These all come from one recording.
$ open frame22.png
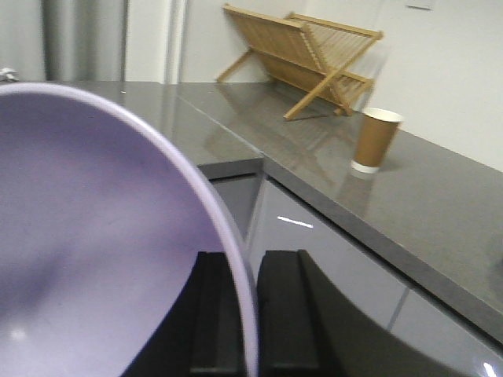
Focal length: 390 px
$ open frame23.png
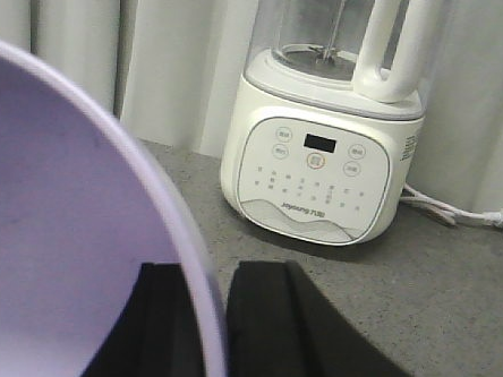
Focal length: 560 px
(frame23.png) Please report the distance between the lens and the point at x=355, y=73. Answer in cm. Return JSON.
{"estimate_cm": 58.4}
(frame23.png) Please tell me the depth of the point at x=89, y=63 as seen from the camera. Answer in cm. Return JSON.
{"estimate_cm": 76.3}
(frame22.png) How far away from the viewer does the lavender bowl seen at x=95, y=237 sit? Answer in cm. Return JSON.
{"estimate_cm": 15.4}
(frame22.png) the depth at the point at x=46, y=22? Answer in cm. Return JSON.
{"estimate_cm": 110.1}
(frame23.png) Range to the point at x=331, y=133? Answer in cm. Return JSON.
{"estimate_cm": 54.8}
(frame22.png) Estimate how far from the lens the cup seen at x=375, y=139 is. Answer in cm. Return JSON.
{"estimate_cm": 84.5}
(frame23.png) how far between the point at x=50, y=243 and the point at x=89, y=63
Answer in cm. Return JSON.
{"estimate_cm": 66.6}
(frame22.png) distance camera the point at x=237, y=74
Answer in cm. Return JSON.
{"estimate_cm": 149.2}
